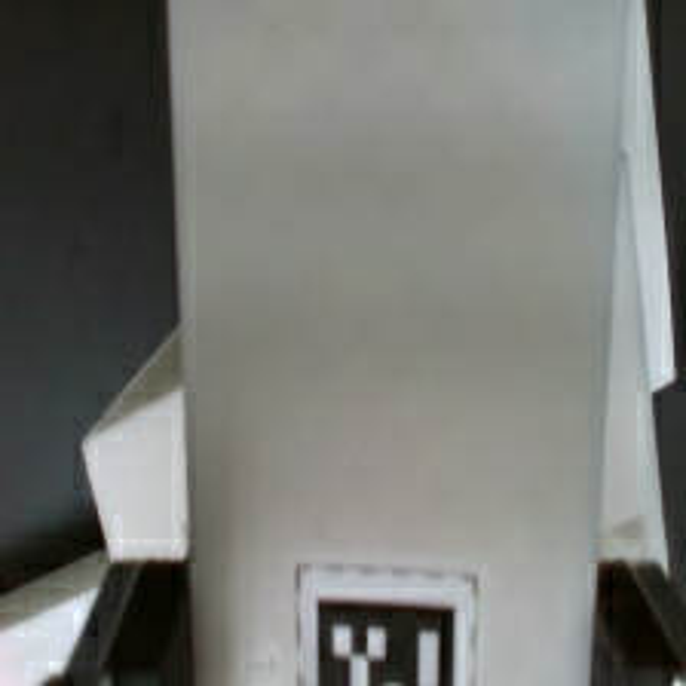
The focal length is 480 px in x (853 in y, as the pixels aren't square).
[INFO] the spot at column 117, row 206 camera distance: 23.1 cm
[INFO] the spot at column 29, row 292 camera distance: 23.6 cm
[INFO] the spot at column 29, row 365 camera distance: 24.0 cm
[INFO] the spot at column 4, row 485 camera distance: 24.8 cm
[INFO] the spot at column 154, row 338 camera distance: 23.9 cm
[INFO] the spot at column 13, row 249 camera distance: 23.4 cm
